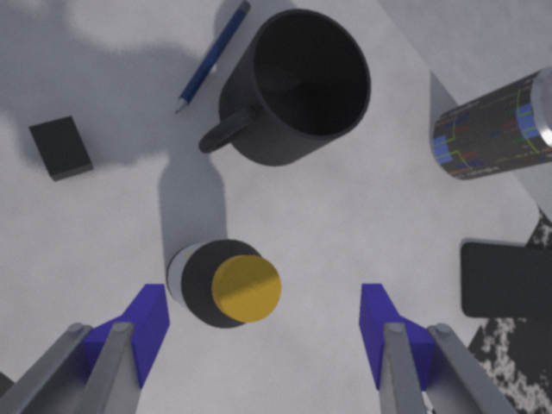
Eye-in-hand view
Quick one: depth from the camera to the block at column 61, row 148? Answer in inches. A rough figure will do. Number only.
10
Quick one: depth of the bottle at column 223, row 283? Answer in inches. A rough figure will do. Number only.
7
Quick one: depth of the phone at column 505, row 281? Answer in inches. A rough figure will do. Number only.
16
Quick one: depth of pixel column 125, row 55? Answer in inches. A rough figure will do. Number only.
11
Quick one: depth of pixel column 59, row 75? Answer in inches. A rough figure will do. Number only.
11
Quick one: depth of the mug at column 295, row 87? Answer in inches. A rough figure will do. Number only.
13
